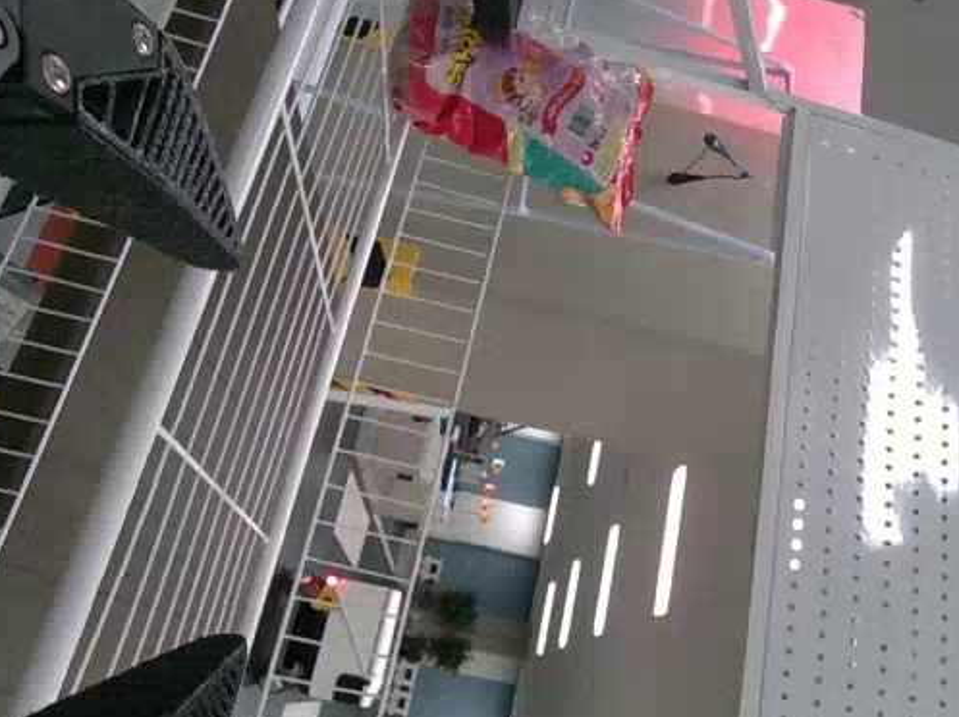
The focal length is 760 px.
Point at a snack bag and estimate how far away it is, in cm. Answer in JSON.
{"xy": [556, 114], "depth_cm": 58.4}
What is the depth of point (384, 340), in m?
2.065
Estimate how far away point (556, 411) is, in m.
2.308
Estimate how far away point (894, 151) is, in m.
0.712
